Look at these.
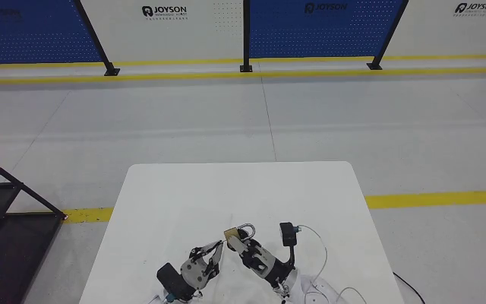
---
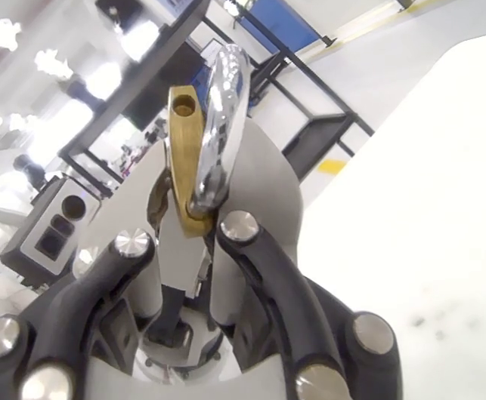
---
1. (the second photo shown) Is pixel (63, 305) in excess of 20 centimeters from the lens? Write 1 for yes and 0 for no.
0
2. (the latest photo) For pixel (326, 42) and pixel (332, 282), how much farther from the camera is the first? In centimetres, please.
336.4 centimeters
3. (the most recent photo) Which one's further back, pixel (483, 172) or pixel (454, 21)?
pixel (454, 21)
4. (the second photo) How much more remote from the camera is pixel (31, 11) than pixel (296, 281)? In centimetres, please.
419.3 centimeters
